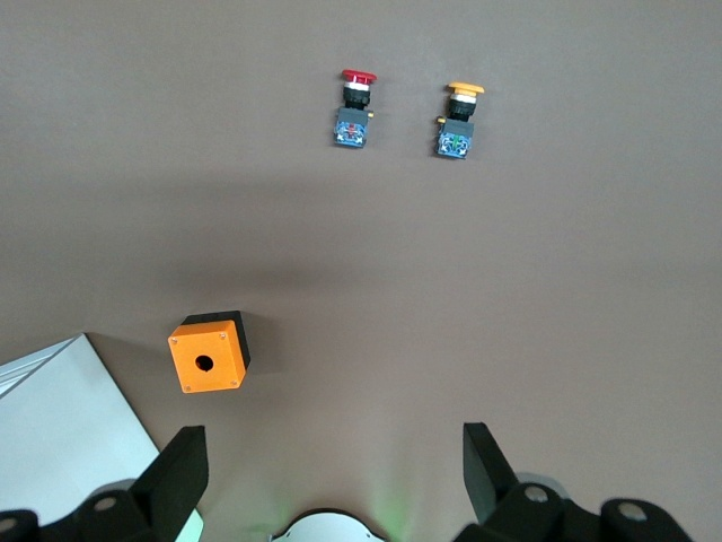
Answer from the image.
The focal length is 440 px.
Compared with the red-capped button located at (355, 106), the orange box located at (207, 351) sits to the left in the photo.
The horizontal direction the orange-capped button located at (459, 119) must move in the image to reach the orange box located at (207, 351) is left.
Toward the orange-capped button located at (459, 119), the orange box located at (207, 351) must move in the image in this vertical direction: up.
The vertical direction in the picture that takes the orange box located at (207, 351) to the red-capped button located at (355, 106) is up.
